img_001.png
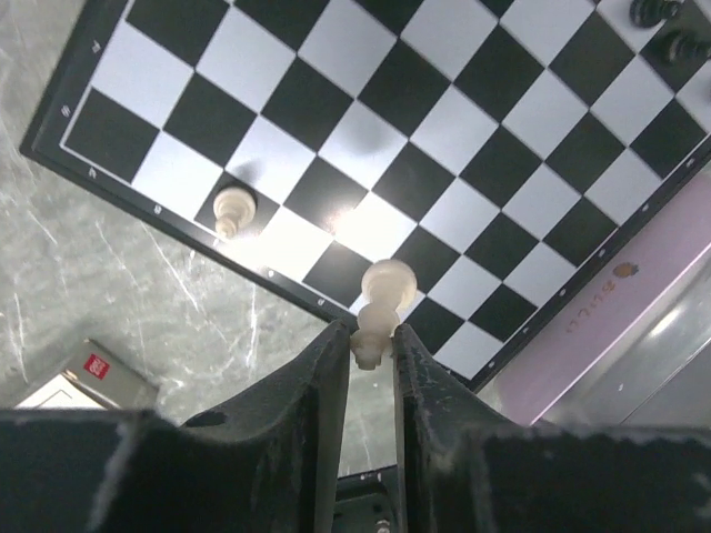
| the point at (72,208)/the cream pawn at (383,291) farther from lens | the point at (72,208) |
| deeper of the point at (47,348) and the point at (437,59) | the point at (47,348) |
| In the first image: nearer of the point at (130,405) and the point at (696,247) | the point at (696,247) |
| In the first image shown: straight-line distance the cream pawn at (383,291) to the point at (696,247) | 186 millimeters |
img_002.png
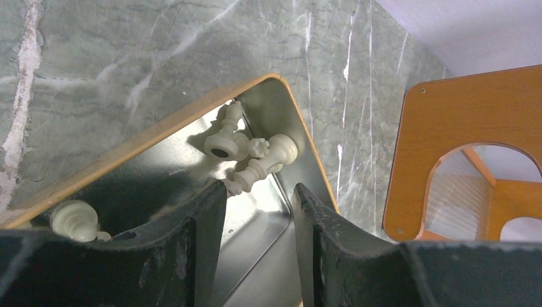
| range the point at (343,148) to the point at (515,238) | 658 millimeters |
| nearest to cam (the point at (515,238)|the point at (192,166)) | the point at (192,166) |
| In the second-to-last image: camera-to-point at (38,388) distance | 272 millimeters |
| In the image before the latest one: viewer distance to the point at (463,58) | 214 millimeters |
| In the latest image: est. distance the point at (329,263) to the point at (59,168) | 119 millimeters |
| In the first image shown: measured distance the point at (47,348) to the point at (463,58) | 283 millimeters |
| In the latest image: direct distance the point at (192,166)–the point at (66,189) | 76 millimeters |
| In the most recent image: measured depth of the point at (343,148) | 259 millimeters |
